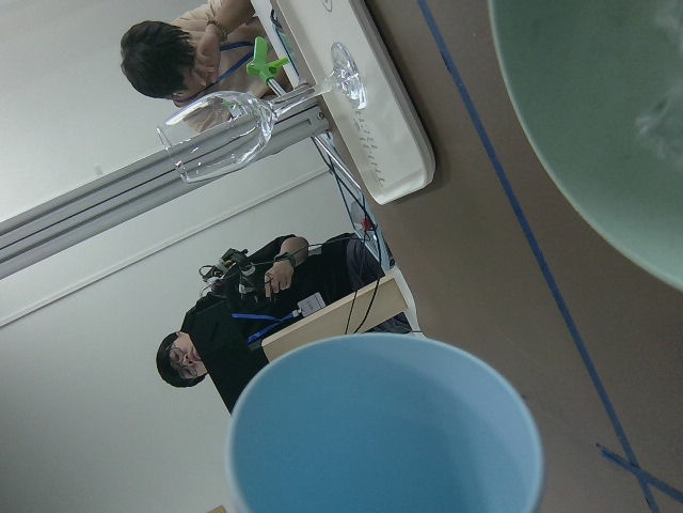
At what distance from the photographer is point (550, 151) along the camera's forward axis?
0.170 metres

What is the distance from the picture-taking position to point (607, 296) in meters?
0.276

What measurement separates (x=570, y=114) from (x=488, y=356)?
399 mm

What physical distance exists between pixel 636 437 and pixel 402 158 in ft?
0.971

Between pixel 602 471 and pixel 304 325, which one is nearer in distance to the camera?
pixel 602 471

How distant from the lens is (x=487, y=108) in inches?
11.85

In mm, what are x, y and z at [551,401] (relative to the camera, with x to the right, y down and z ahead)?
(178, 121, 423)

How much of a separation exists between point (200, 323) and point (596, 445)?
3.435ft

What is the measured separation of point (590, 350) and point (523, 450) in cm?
18.9

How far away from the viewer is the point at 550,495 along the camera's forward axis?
555 mm

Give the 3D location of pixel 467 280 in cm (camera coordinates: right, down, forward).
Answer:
(12.1, 2.0, 47.6)

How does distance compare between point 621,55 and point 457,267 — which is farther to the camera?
point 457,267

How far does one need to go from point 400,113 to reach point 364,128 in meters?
0.125

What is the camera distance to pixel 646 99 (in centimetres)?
15.7

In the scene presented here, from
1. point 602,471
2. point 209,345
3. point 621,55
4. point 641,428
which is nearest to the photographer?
point 621,55

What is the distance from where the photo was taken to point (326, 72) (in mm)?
591

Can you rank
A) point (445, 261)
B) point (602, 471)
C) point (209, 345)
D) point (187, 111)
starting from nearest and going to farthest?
point (602, 471)
point (187, 111)
point (445, 261)
point (209, 345)

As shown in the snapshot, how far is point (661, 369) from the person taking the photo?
26.2 cm

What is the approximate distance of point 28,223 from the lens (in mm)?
644

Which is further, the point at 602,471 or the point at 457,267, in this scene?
the point at 457,267

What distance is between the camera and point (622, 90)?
0.520 feet

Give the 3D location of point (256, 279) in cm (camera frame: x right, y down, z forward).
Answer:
(-24.9, 5.8, 144.4)

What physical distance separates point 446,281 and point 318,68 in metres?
0.296
